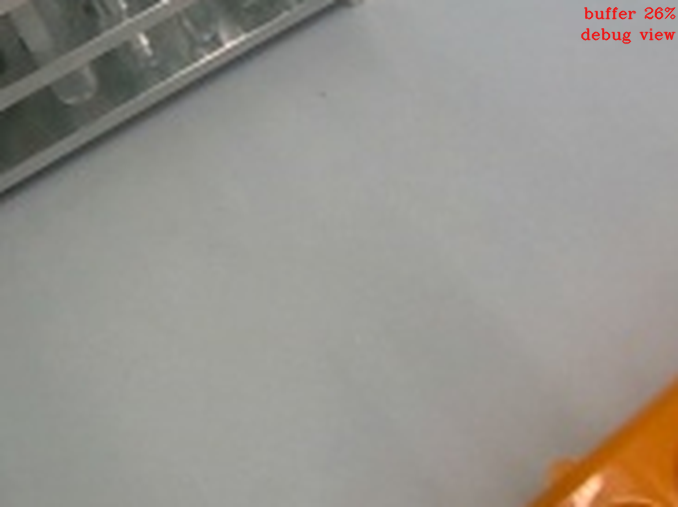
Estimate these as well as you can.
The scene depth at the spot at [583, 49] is 271 millimetres.
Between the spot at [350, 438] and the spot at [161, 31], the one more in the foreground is the spot at [350, 438].
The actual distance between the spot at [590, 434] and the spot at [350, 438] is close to 58 millimetres.
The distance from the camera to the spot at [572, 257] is 229 millimetres.
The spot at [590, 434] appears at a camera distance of 202 millimetres.
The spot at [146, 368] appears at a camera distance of 226 millimetres.
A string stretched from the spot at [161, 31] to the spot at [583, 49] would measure 144 millimetres.
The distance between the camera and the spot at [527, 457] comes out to 201 millimetres.
